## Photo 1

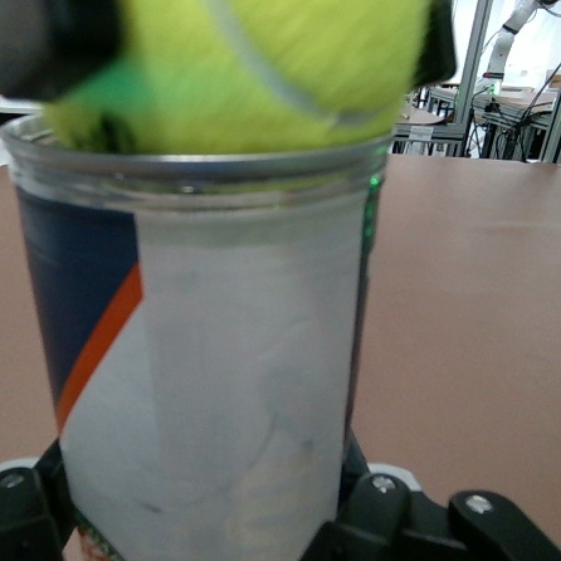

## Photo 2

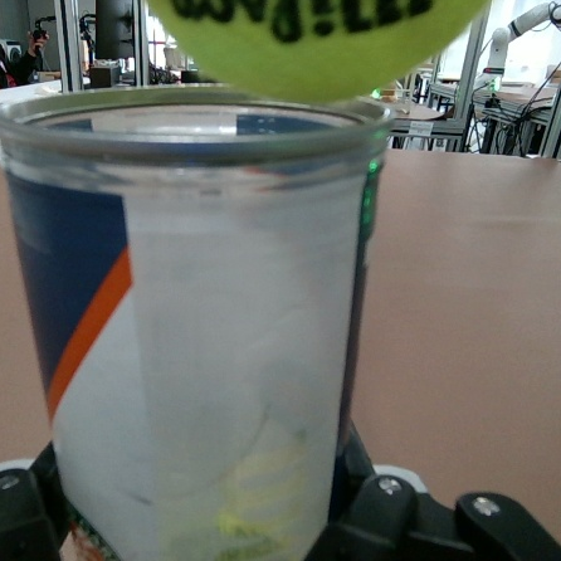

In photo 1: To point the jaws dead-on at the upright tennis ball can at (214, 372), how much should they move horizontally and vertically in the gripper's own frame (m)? Right 0.006m, up 0.050m
